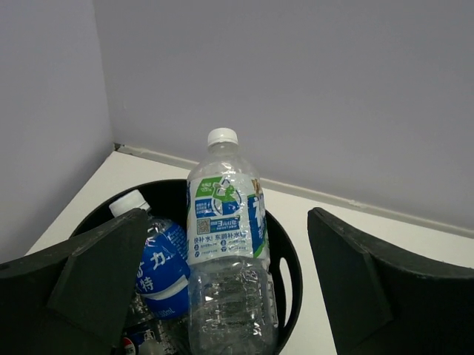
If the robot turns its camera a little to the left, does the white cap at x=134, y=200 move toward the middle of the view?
yes

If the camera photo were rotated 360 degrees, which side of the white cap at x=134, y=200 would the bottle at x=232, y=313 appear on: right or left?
right

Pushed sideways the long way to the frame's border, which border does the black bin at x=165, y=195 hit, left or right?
right

